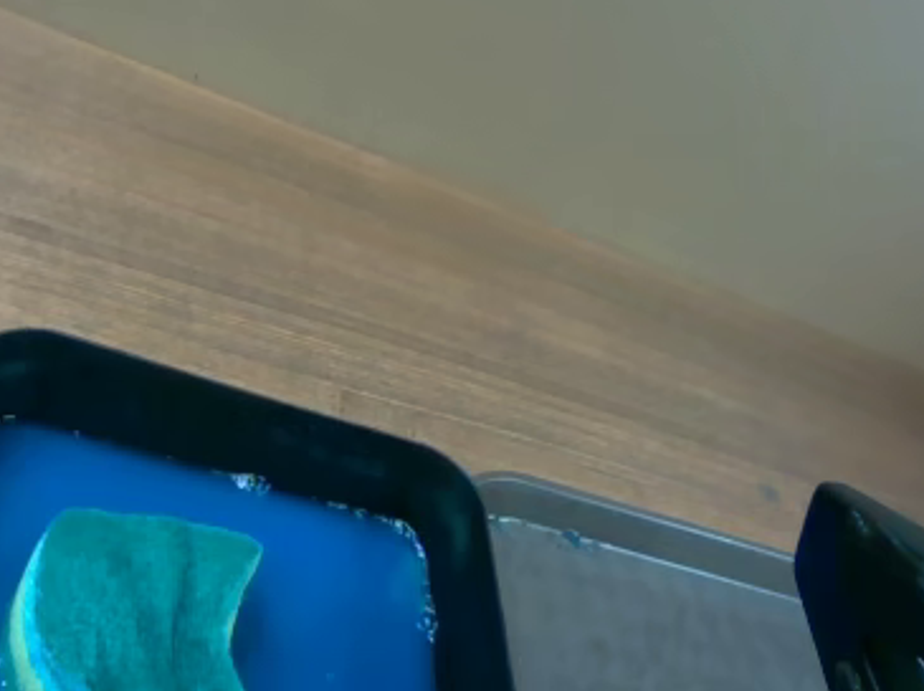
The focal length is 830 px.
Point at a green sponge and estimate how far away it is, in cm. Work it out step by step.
Pixel: (127, 596)
Endpoints: (16, 596), (235, 619)
Apparent size = √((235 - 16)² + (619 - 596)²) = 220 px
Actual size ≈ 6.0 cm
Depth = focal length × actual size / apparent size = 830 × 6.0 / 220 = 22.6 cm
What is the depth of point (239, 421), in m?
0.299
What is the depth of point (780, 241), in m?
0.684
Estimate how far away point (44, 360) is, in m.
0.281
